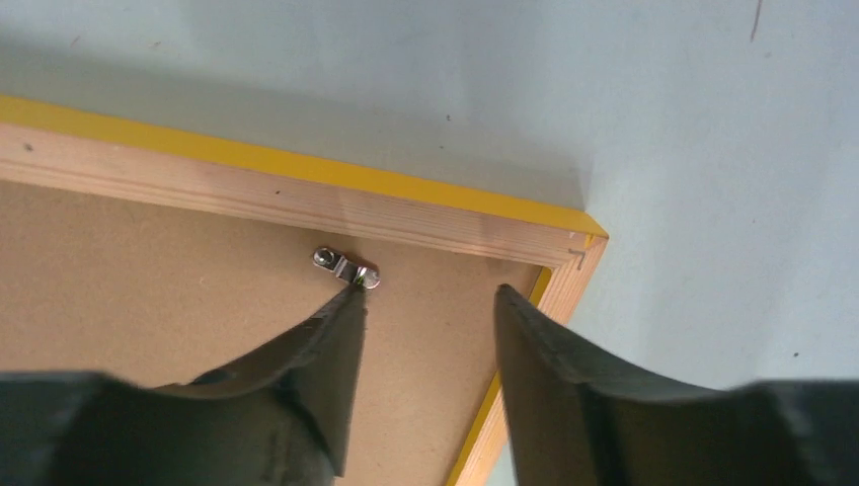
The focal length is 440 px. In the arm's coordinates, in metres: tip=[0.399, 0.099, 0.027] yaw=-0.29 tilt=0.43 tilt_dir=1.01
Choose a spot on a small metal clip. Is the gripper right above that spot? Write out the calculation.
Small metal clip: pixel (329, 258)
Where the gripper would land: (428, 290)
Offset right in the picture ≈ -0.031 m
Offset up in the picture ≈ 0.017 m
Picture right, in the arm's axes = (cos(yaw), sin(yaw)) = (cos(-0.29), sin(-0.29)) = (0.958, -0.286)
Picture up, in the arm's axes = (-sin(yaw), cos(yaw)) = (0.286, 0.958)
Move = offset right × picture right + offset up × picture up = -0.031 × (0.958, -0.286) + 0.017 × (0.286, 0.958) = (-0.025, 0.025) m
Goal = tip + move = (0.399, 0.099) + (-0.025, 0.025) = (0.374, 0.124) m
Distance to move = √((-0.025)² + 0.025²) = 0.035 m
Lined up (within 0.02 m)? 0.035 ≥ 0.02, so no
